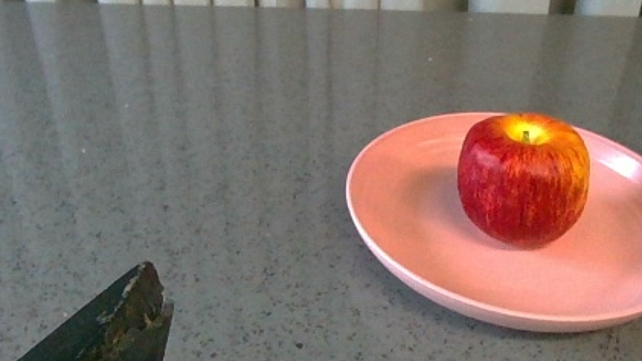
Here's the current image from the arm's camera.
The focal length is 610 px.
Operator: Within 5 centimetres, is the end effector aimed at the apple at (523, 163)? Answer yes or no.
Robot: No
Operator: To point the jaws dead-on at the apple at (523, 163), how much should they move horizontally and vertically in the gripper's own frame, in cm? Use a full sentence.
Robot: Move the gripper 7.7 centimetres to the right and 9.1 centimetres down.
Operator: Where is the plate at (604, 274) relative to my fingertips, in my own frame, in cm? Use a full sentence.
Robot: The three-part move needed to put the fingertips on the plate at (604, 274) is 12.4 centimetres to the right, 15.0 centimetres down and 16.3 centimetres forward.
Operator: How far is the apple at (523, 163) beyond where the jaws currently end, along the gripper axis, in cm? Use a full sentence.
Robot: The forward distance from the fingertips along the gripper's pointing direction to the apple at (523, 163) is 18.0 centimetres.
